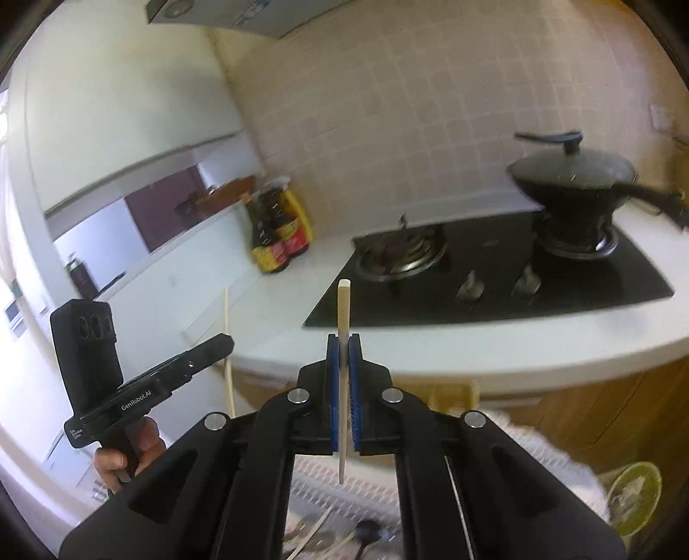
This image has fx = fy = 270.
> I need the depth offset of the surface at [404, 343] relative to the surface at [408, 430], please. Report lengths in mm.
321
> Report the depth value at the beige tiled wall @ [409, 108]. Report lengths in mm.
633
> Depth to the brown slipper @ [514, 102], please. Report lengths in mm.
not found
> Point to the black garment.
black garment not visible
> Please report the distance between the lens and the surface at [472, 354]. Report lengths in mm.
313
